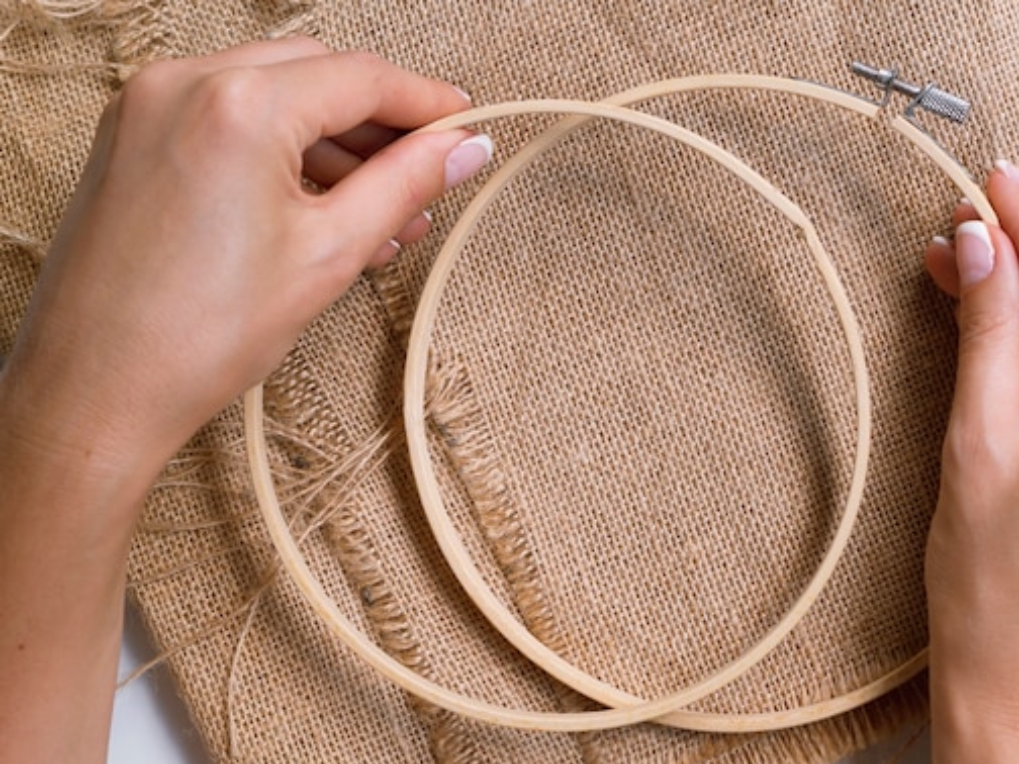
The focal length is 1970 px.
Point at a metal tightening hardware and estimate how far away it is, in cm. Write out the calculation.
Position in the image: (916, 93)
Opposite edges: (854, 67), (965, 114)
Span in pixels = √((965 − 854)² + (114 − 67)²) = 121 px
Real span ≈ 3.4 cm
Distance from the camera = focal length × real span / span in pixels = 1970 × 3.4 / 121 = 55.4 cm
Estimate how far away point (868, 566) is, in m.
0.59
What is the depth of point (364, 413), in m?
0.59
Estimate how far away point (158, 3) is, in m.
0.59
